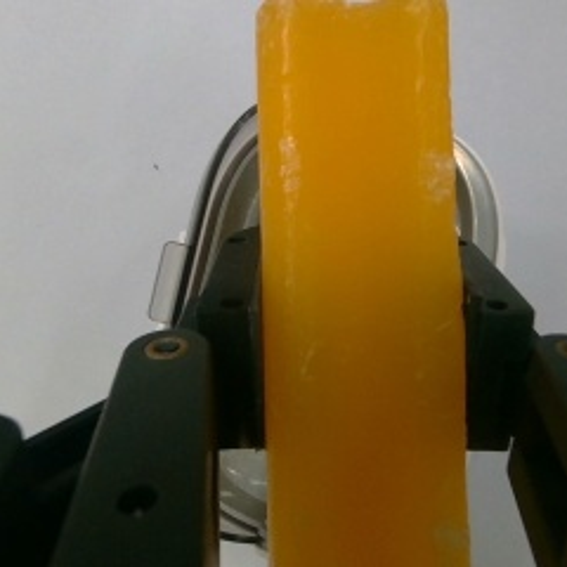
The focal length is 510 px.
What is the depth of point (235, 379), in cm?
8.3
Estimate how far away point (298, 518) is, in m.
0.08
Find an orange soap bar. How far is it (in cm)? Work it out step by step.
Position in the image: (362, 279)
Opposite edges: (262, 285), (460, 281)
Size in the image = √((460 - 262)² + (285 - 281)²) = 198 px
Physical size ≈ 3.2 cm
Distance = focal length · physical size / size in the image = 510 · 3.2 / 198 = 8.2 cm
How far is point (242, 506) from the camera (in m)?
0.13
